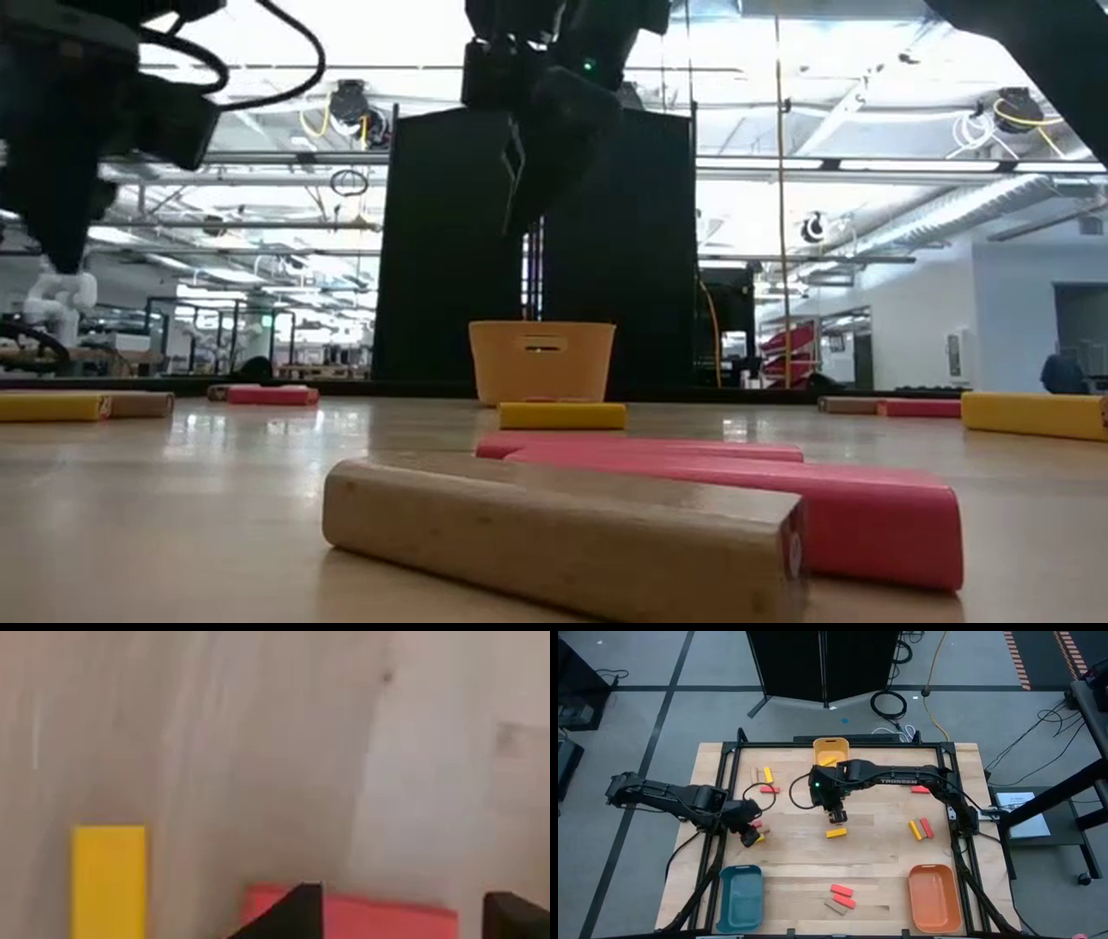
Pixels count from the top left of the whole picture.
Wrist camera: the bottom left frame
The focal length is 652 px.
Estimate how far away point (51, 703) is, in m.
0.23
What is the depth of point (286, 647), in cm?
24.0
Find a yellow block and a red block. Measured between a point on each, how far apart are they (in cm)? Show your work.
Yellow block: pixel (109, 930), depth ≈ 21.7 cm
Red block: pixel (373, 931), depth ≈ 23.0 cm
Gap across the image ≈ 8.9 cm
Depth gap = 23.0 − 21.7 = 1.3 cm
Distance = √(gap across the image² + depth gap²) = √(8.9² + 1.3²) = 9.0 cm
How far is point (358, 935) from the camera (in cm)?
22.9
